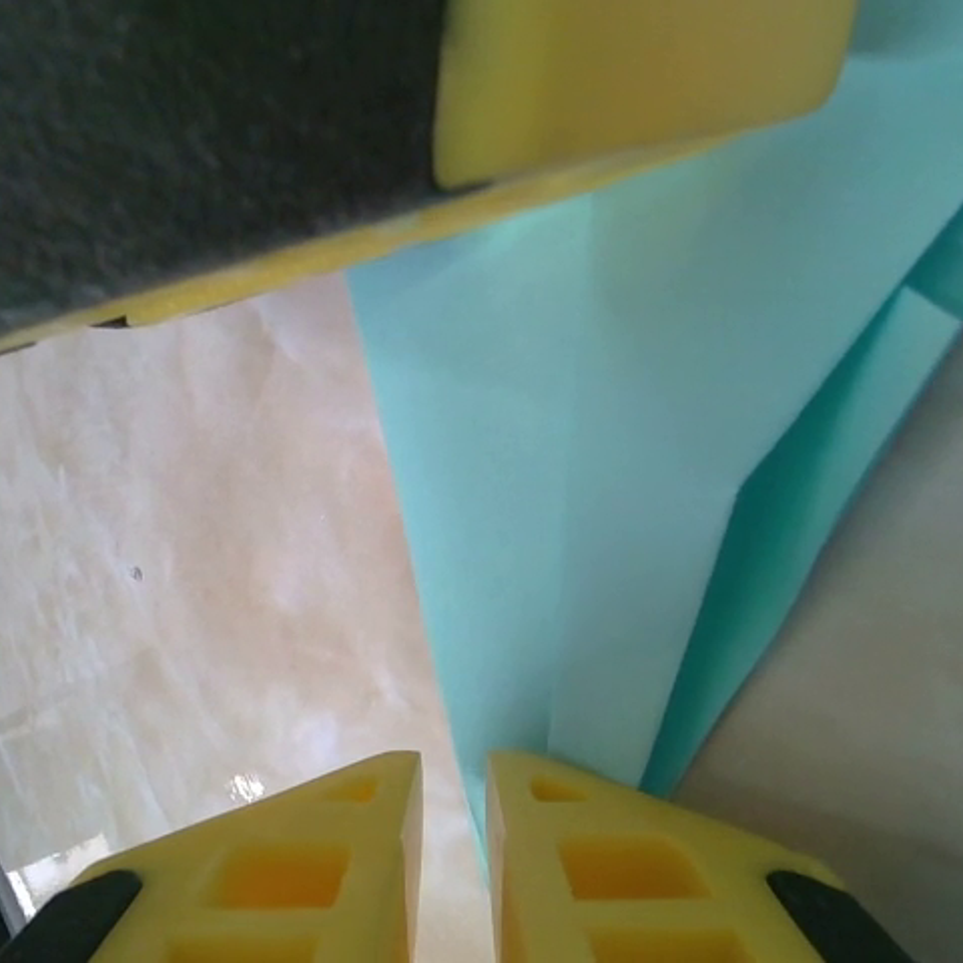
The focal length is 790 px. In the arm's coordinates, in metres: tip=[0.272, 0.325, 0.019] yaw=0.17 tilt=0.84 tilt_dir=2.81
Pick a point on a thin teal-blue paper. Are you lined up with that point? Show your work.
Thin teal-blue paper: at (592, 362)
Going straight down, the gripper lands at: (512, 761)
Error right in the picture ≈ 0.014 m
Error up in the picture ≈ 0.049 m
Picture right, in the arm's axes = (cos(yaw), sin(yaw)) = (cos(0.17), sin(0.17)) = (0.986, 0.169)
Picture up, in the arm's axes = (-sin(yaw), cos(yaw)) = (-0.169, 0.986)
Move = error right * picture right + error up * picture up = 0.014 * (0.986, 0.169) + 0.049 * (-0.169, 0.986) = (0.006, 0.051) m
New position = tip + move = (0.272, 0.325) + (0.006, 0.051) = (0.278, 0.376) m
Length of the move = sqrt(0.006^2 + 0.051^2) = 0.051 m
Lined up (within 0.02 m)? 0.051 >= 0.02, so no
